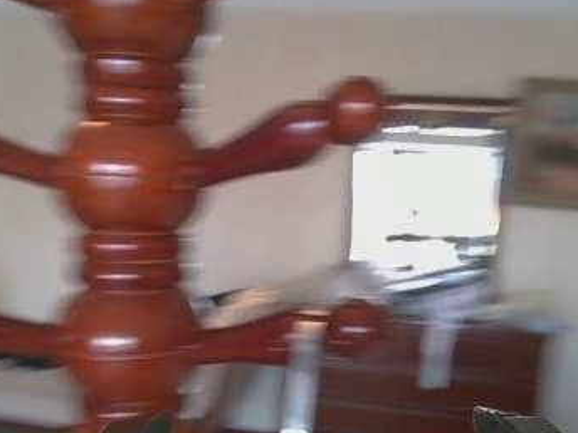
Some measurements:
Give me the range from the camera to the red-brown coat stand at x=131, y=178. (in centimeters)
34.8 cm
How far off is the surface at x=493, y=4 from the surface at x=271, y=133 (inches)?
121.9 in
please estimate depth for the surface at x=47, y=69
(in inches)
139.9 in
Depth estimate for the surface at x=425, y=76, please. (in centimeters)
318.5 cm
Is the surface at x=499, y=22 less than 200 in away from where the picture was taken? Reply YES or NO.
YES
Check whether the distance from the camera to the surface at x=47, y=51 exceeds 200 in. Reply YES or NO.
NO
